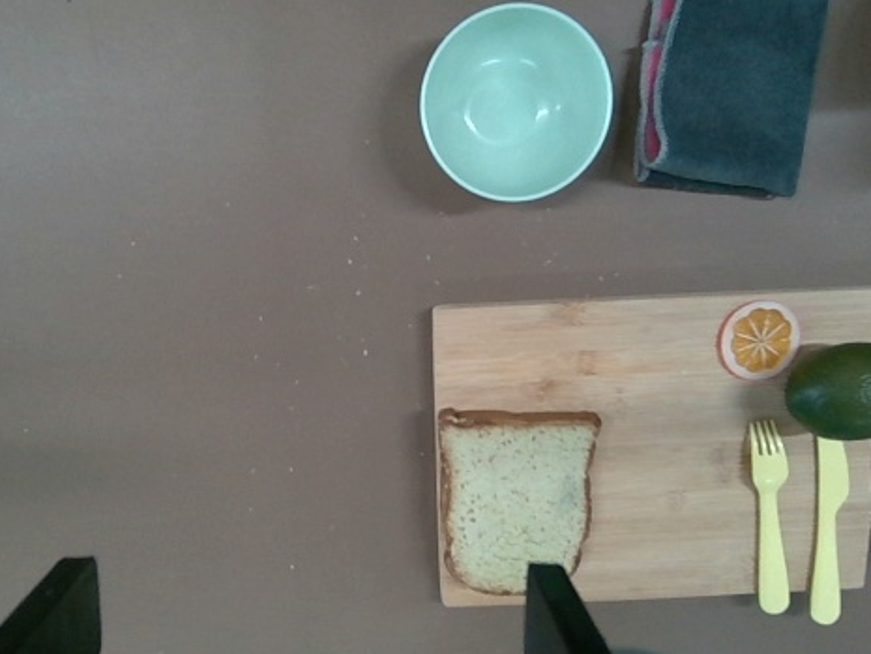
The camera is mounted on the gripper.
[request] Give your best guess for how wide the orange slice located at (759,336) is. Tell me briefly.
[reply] 0.056 m, roughly.
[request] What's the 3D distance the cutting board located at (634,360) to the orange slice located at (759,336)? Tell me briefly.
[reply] Somewhere around 0.089 m.
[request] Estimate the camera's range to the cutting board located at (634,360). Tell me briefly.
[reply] 0.521 m from the camera.
